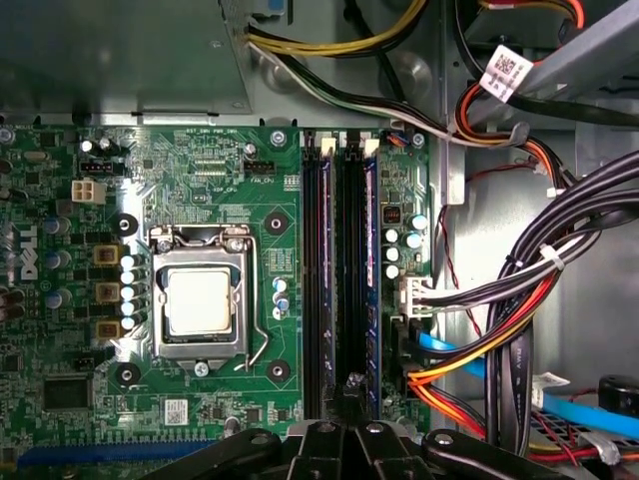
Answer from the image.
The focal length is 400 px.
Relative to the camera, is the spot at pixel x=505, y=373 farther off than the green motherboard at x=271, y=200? Nope.
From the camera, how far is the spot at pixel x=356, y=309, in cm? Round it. 20 cm.
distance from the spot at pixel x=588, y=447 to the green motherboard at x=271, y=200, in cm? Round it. 17 cm.
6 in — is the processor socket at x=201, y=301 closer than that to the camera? Nope.
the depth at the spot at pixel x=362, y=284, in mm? 196 mm.
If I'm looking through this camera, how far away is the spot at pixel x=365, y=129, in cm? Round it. 21 cm.
